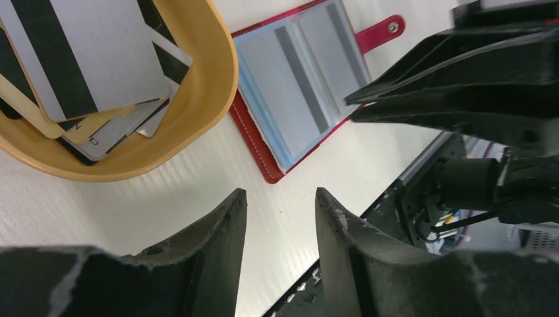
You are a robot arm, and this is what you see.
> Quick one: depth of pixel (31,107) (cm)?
11.7 cm
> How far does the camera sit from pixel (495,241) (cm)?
51.5 cm
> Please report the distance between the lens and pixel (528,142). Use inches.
5.8 in
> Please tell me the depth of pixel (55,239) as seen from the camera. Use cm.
13.0 cm
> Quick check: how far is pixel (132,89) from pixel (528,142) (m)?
0.203 m
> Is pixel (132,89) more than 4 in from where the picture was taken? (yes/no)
Yes
